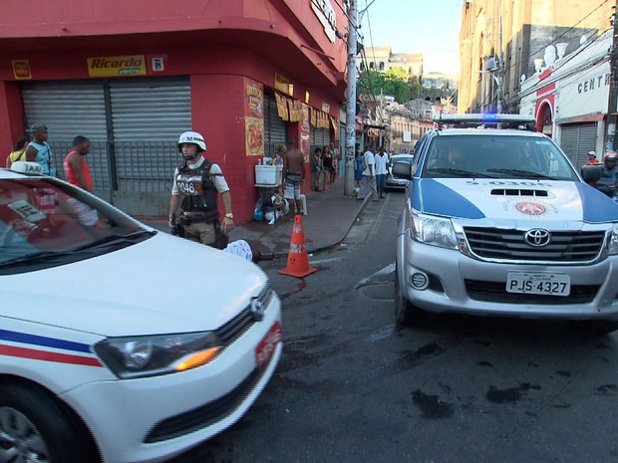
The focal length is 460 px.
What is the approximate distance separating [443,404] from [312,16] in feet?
42.8

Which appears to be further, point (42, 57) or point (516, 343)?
point (42, 57)

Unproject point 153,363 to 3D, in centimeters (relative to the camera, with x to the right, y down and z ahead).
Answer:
(-72, 61, 212)

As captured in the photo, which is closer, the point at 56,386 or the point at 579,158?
the point at 56,386

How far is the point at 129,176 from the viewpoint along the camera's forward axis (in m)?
10.1

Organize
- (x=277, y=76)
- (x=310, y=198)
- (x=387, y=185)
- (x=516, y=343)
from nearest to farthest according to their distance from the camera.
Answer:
(x=516, y=343) < (x=277, y=76) < (x=310, y=198) < (x=387, y=185)

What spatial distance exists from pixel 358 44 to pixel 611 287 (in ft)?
49.7

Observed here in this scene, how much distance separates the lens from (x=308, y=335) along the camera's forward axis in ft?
14.2

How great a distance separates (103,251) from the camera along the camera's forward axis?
9.47ft

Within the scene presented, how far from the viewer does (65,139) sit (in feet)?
33.0

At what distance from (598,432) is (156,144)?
355 inches

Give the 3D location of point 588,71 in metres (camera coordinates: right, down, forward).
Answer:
(11.29, -6.48, 18.53)

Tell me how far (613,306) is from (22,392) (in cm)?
386

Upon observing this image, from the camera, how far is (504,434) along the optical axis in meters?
2.83

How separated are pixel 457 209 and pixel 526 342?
144 centimetres

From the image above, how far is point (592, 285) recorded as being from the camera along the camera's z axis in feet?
11.3

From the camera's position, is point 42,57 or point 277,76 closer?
point 42,57

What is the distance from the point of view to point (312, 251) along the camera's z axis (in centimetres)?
785

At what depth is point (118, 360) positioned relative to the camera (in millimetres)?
2053

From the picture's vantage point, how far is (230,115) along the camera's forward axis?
920 centimetres

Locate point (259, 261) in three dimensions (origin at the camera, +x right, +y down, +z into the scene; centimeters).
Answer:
(-79, 48, 739)

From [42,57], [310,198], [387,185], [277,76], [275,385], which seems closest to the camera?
[275,385]

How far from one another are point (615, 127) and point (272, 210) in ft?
40.5
